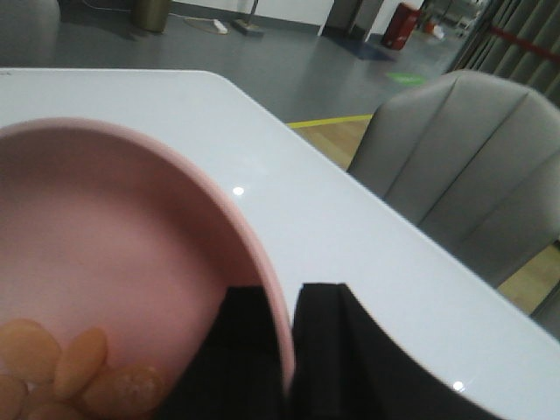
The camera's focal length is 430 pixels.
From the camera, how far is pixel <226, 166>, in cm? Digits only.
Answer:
59.1
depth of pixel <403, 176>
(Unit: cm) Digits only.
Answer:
107.7
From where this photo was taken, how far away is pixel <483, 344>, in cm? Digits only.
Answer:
48.4
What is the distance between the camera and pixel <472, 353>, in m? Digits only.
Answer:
0.465
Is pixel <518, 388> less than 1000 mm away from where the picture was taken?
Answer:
yes
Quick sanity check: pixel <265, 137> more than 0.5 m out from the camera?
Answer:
yes
